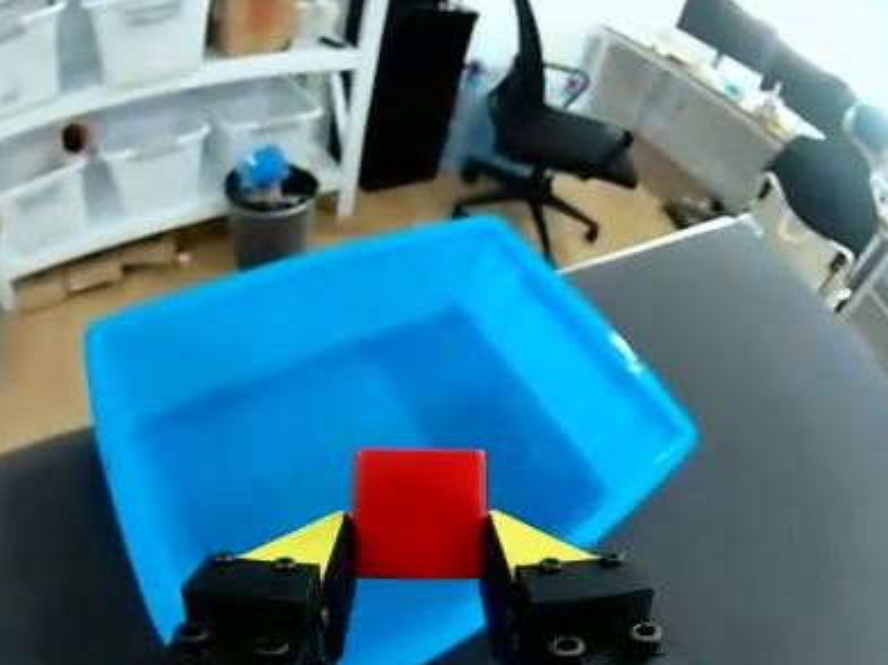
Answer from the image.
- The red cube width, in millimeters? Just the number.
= 32
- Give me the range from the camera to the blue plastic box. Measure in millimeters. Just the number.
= 194
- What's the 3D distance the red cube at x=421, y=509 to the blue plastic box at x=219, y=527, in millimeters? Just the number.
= 133
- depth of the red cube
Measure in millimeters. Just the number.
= 110
